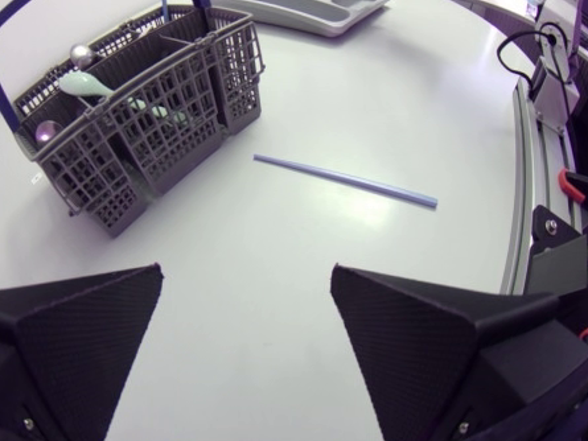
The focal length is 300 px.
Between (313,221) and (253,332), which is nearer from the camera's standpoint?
(253,332)

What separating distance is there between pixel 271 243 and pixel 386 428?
0.177 m

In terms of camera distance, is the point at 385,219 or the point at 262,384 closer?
the point at 262,384

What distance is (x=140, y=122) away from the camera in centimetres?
19.8

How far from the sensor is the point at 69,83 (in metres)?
0.173

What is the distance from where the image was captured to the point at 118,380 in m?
0.067

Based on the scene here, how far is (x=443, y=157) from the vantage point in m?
0.283

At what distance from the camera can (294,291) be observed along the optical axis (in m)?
0.217

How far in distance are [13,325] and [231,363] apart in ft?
0.579

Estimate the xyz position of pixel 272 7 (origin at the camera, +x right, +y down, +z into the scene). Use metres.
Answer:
(-0.022, -0.347, 0.399)

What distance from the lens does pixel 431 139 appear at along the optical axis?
29.6cm

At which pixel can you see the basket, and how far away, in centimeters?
[147,110], 19.1 centimeters

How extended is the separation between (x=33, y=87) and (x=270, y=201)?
0.887ft

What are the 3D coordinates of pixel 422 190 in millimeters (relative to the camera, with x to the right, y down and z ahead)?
(121, -26, 262)

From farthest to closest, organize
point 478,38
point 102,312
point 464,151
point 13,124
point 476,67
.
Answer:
point 478,38, point 476,67, point 464,151, point 13,124, point 102,312

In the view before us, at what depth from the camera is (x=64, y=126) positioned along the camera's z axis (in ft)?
0.631

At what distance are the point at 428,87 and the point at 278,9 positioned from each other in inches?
10.53

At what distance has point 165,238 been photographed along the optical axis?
238mm
